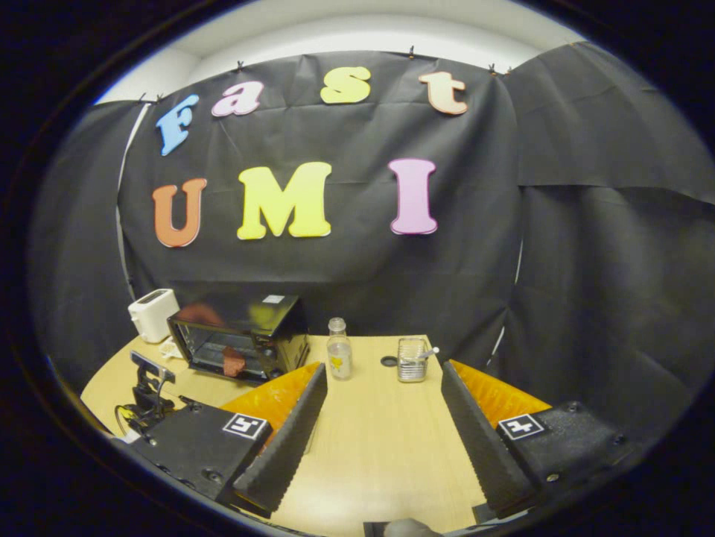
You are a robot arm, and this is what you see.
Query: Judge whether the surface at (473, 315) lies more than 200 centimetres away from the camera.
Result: No.
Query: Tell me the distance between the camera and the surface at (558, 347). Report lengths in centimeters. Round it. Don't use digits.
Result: Fifty-one centimetres.
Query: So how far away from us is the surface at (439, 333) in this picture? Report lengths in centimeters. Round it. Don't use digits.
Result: Eighty-seven centimetres.
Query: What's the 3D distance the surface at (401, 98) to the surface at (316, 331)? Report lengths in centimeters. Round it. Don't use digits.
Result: One hundred seven centimetres.
